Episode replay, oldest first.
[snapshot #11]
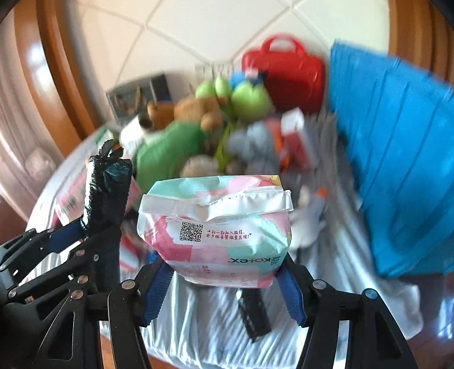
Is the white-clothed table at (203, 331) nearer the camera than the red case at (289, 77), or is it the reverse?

The white-clothed table

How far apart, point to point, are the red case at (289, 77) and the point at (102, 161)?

0.61 m

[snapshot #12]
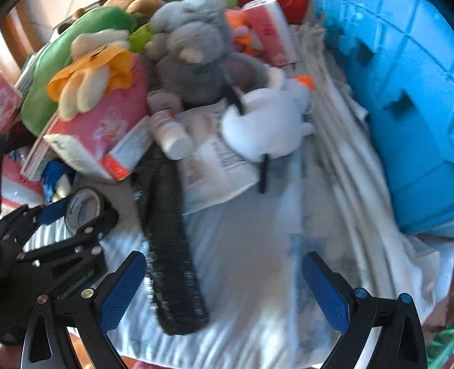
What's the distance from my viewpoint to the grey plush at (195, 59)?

0.14 m

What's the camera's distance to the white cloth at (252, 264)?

0.14 m

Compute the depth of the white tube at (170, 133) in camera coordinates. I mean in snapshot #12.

0.15 m

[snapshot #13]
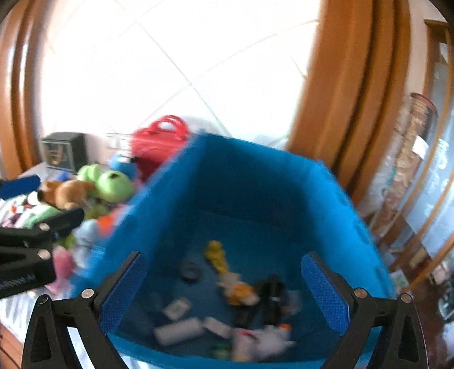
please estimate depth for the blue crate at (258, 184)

0.63 m

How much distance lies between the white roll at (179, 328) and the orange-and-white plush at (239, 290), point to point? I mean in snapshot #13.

0.17 m

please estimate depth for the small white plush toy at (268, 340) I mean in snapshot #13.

0.26 m

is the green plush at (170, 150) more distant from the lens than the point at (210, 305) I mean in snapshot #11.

Yes

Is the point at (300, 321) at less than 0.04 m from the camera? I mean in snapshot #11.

No

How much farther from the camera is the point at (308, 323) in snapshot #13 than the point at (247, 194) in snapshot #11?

0.22 m

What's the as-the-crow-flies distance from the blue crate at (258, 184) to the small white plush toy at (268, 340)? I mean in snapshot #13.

0.47 m

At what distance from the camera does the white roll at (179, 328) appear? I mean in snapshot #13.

0.30 m

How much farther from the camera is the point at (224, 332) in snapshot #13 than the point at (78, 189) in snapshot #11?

0.12 m

